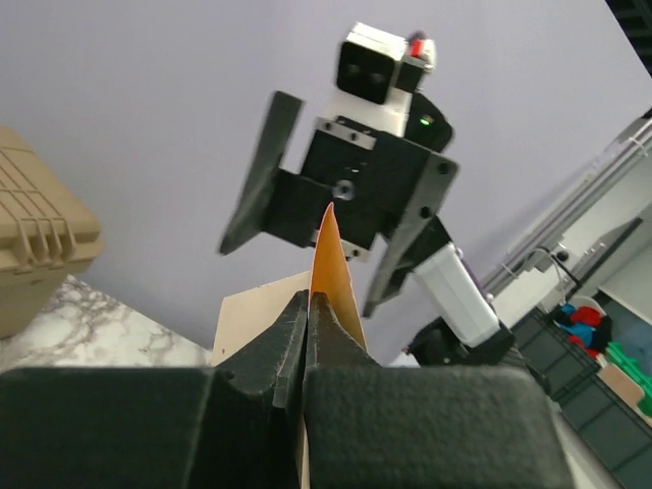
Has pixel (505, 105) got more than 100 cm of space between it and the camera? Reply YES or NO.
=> NO
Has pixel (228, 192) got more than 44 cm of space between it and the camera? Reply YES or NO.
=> YES
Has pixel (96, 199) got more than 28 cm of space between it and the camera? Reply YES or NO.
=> YES
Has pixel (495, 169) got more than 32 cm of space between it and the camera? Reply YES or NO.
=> YES
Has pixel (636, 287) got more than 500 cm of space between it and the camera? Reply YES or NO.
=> NO
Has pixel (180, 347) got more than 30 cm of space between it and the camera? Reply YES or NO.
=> YES
